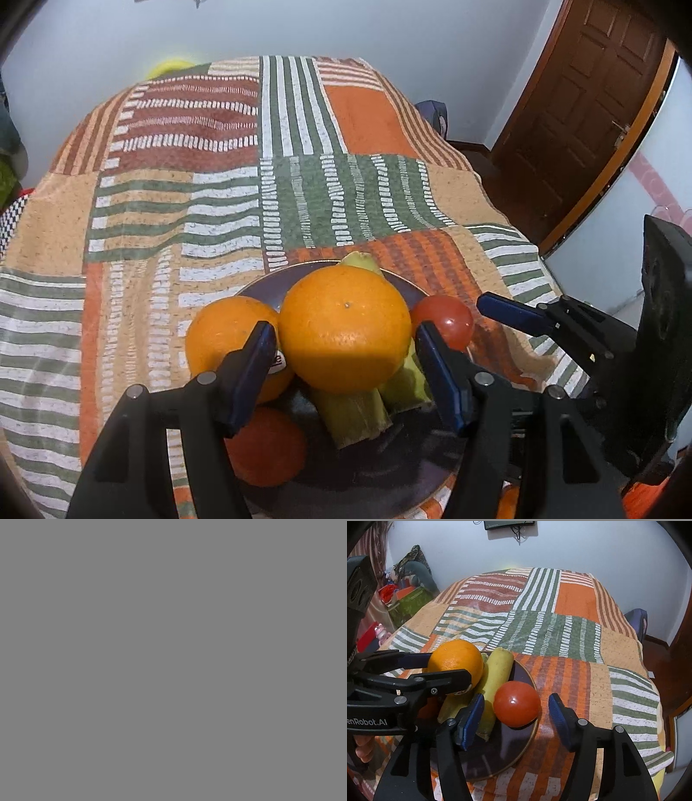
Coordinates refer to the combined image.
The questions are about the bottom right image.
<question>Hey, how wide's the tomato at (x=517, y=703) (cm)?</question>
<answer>around 4.6cm</answer>
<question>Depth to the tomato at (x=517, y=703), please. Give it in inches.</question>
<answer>around 4.6in</answer>
